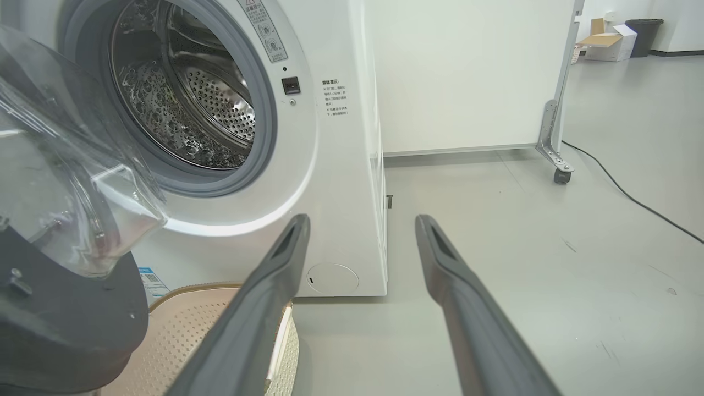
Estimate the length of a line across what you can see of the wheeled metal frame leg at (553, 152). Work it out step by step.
True size ≈ 23.2 cm
Edge pixels: (544, 113), (560, 183)
Apparent size = √((560 − 544)² + (183 − 113)²) = 72 px
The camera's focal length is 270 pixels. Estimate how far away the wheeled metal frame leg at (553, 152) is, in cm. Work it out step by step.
Distance from the camera = focal length × true size ÷ apparent size = 270 × 23.2 ÷ 72 = 87.0 cm
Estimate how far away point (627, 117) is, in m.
1.135
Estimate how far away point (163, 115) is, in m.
0.610
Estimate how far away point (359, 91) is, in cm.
32.1
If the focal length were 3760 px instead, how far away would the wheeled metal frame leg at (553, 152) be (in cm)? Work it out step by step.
Distance from the camera = focal length × true size ÷ apparent size = 3760 × 23.2 ÷ 72 = 1211.6 cm
